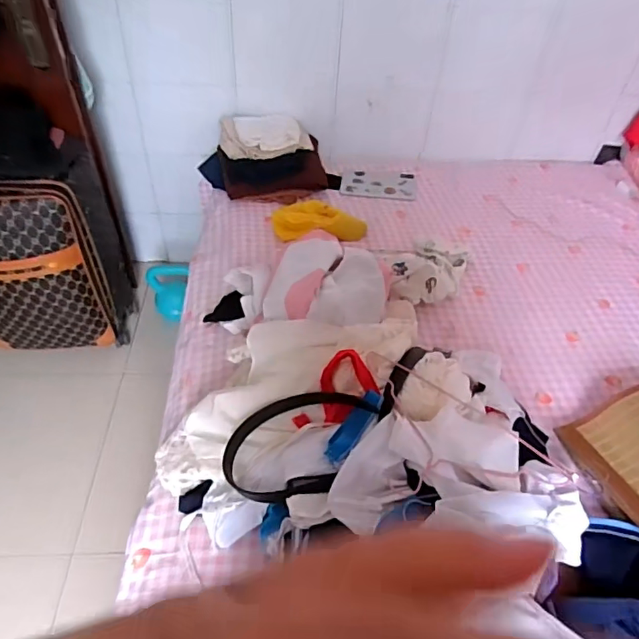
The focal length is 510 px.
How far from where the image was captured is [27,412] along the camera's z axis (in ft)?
5.184

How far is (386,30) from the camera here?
1.536 m

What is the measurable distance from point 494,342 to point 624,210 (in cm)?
76.8

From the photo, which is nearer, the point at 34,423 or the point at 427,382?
the point at 427,382

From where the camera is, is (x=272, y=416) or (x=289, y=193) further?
(x=289, y=193)

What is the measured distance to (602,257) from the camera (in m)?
1.455

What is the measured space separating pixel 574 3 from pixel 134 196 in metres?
1.555

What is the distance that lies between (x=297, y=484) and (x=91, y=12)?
4.489 feet

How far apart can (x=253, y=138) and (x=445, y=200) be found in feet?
2.044

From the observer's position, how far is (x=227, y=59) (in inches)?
59.52

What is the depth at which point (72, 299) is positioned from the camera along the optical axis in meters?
1.466

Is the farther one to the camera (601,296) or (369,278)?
(601,296)

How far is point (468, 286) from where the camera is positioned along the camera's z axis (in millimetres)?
1353

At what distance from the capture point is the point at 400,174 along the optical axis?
1.696m

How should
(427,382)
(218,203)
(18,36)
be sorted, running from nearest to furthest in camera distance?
(427,382) → (18,36) → (218,203)

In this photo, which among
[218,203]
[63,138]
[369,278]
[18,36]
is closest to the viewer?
[369,278]

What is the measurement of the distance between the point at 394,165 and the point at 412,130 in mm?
128

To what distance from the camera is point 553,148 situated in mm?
1775

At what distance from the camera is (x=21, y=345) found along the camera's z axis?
1582 millimetres

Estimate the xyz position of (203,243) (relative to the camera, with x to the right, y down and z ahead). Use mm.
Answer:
(-327, -214, 1440)

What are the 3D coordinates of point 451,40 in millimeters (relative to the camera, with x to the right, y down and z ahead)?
(402, -850, 1551)

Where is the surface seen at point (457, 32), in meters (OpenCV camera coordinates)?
(0.415, -0.867, 1.538)

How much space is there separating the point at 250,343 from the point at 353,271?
265 millimetres
